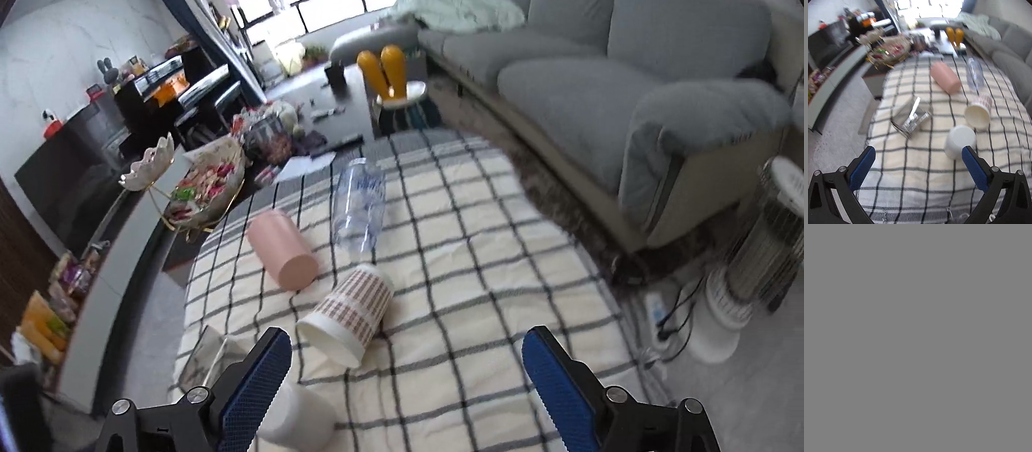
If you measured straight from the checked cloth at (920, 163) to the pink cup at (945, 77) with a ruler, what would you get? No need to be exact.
254 mm

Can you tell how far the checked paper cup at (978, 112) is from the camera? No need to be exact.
226 mm

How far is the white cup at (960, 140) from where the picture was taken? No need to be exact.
174 mm

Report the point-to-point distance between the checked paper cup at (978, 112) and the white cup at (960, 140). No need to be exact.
99 mm

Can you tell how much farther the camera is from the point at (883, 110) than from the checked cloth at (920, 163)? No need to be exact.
103 mm

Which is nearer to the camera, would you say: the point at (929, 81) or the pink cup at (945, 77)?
the pink cup at (945, 77)

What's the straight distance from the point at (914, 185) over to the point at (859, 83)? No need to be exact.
1547 mm

